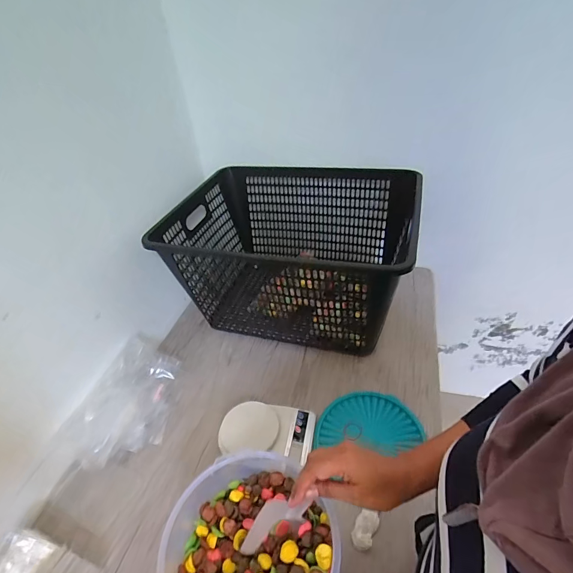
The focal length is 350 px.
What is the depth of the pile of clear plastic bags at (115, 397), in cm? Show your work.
Opposite edges: (170, 356), (85, 468)
Physical size ≈ 30.0 cm
Apparent size = √((170 - 85)² + (468 - 356)²) = 141 px
Distance from the camera = focal length × physical size / apparent size = 350 × 30.0 / 141 = 74.5 cm
